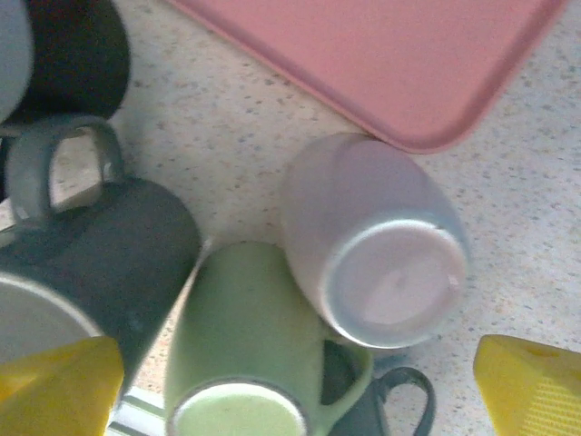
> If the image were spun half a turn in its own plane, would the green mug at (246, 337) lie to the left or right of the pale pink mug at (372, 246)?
right
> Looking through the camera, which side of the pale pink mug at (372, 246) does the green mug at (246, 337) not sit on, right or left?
right
